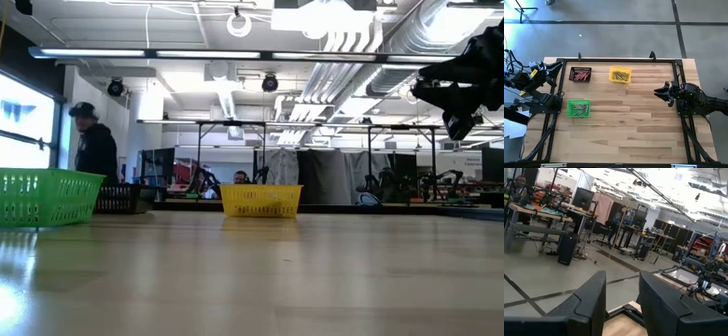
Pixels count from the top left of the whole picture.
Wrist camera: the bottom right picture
(1) Could you work out the distance between the surface at 681,221 and the surface at 530,265, in m? Reply in plain English.
Solution: About 4.53 meters, straight-line.
(2) camera to the surface at 530,265 distance pls
Use m. Reply in plain English.
Solution: Roughly 3.21 meters from the viewpoint.
(3) The surface at 613,215 from the surface at 672,280, distance, in m? Reply in plain English.
Solution: Straight line: 4.18 meters.
